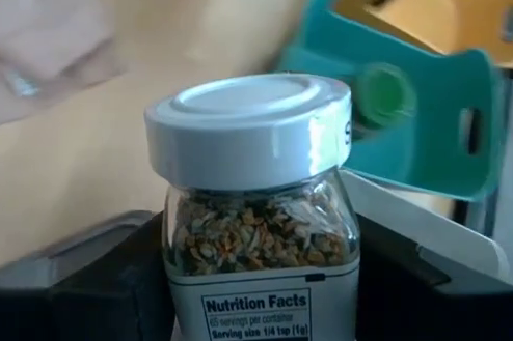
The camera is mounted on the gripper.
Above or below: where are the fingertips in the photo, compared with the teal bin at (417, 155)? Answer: below
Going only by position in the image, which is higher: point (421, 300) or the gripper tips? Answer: the gripper tips
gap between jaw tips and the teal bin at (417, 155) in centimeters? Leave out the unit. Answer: 32.4
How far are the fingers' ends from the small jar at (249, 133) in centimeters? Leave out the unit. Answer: 5.6
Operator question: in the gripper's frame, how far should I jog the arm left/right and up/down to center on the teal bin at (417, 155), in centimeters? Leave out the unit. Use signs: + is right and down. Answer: [20.5, 6.2]
